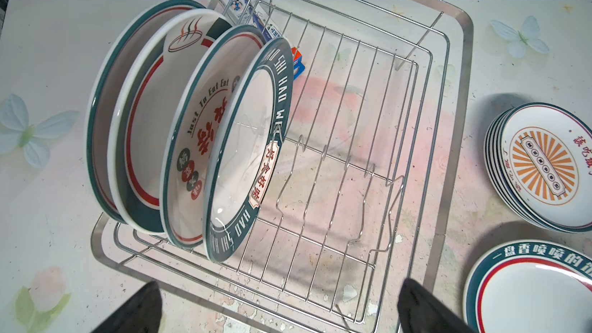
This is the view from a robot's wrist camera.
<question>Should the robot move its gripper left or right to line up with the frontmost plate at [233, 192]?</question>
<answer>Left</answer>
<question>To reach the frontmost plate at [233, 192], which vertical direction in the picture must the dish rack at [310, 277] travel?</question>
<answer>Up</answer>
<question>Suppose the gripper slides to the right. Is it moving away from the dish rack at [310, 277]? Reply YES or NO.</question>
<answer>NO</answer>
